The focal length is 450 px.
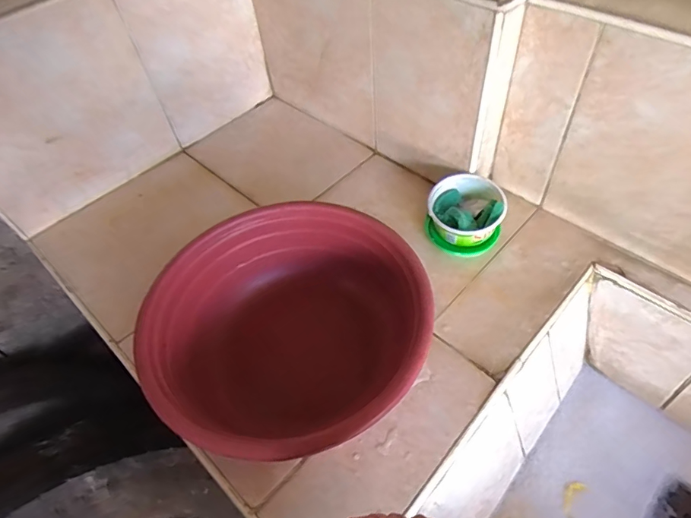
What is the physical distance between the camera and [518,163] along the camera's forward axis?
0.71 meters

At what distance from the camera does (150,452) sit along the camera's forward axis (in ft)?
2.53

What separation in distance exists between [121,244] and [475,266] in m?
0.60

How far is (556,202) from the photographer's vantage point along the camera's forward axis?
70.3 cm

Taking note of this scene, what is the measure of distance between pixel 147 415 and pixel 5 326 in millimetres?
330

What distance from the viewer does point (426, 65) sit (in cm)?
64.7

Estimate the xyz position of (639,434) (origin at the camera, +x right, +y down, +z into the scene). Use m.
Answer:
(0.446, 0.265, 0.662)

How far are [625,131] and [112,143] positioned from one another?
0.82 meters

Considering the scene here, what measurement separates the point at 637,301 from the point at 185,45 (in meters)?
0.84

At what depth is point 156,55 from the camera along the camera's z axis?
2.527 feet

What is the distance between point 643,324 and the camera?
0.64m

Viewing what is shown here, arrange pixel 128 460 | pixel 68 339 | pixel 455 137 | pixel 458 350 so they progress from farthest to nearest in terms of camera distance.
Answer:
pixel 68 339 → pixel 128 460 → pixel 455 137 → pixel 458 350

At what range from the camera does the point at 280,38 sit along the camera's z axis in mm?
881

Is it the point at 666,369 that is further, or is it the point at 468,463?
the point at 666,369

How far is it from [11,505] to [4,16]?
0.68m

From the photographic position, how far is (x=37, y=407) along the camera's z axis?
0.83m

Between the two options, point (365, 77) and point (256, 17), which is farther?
point (256, 17)

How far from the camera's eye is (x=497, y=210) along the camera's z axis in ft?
2.17

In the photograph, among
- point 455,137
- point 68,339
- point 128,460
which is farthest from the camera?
point 68,339

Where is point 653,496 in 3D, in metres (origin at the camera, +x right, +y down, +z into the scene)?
(0.431, 0.331, 0.610)

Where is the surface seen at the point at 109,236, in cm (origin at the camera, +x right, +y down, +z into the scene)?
(-40.9, -3.9, 80.7)

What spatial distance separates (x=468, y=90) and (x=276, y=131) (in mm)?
445

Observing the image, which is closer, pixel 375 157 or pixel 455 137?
pixel 455 137
